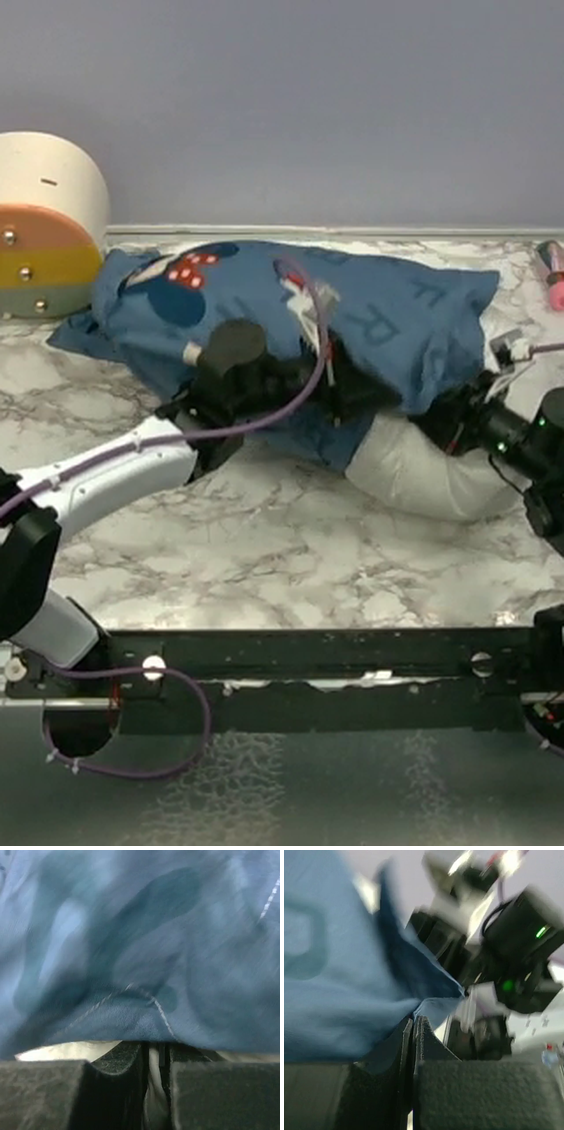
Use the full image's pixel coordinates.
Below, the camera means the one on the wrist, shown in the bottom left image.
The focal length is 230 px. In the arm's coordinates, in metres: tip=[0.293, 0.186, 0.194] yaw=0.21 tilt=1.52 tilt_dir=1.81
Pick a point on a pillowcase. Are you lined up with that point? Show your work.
Pillowcase: at (185, 949)
Going straight down, the gripper lands at: (158, 1019)
Offset right in the picture ≈ 0.039 m
Offset up in the picture ≈ 0.000 m
Picture right, in the arm's axes = (cos(yaw), sin(yaw)) = (cos(0.21), sin(0.21)) = (0.978, 0.208)
Picture up, in the arm's axes = (-sin(yaw), cos(yaw)) = (-0.208, 0.978)
Move = offset right · picture right + offset up · picture up = 0.039 · (0.978, 0.208) + 0.000 · (-0.208, 0.978) = (0.038, 0.008) m
Target = tip + move = (0.293, 0.186) + (0.038, 0.008) = (0.331, 0.194) m
Distance to move = √(0.038² + 0.008²) = 0.039 m
Lined up (within 0.02 m)? 0.039 ≥ 0.02, so no
